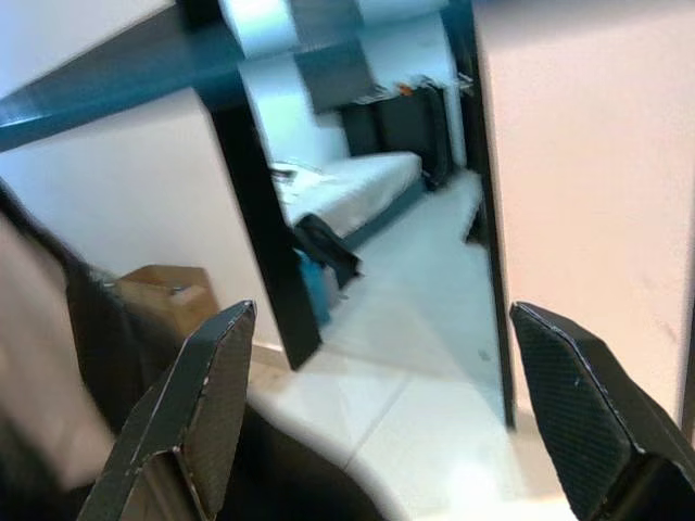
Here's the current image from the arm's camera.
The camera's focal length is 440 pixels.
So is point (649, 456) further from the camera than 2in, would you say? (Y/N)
Y
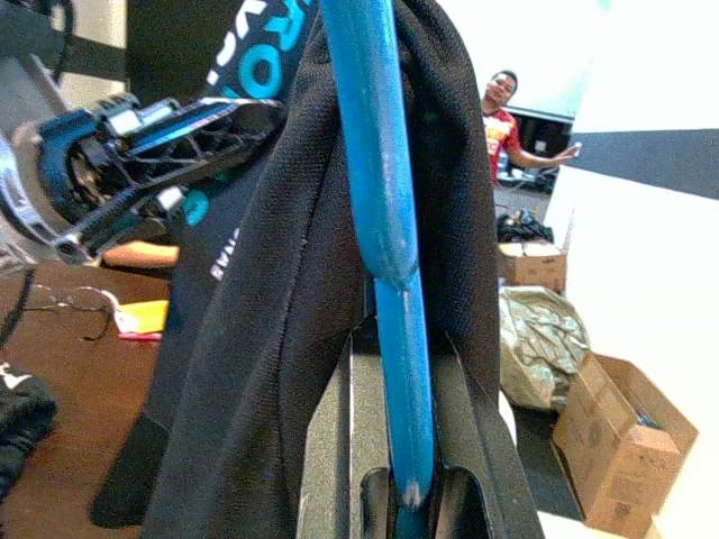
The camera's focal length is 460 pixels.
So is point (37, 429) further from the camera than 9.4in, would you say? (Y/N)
Y
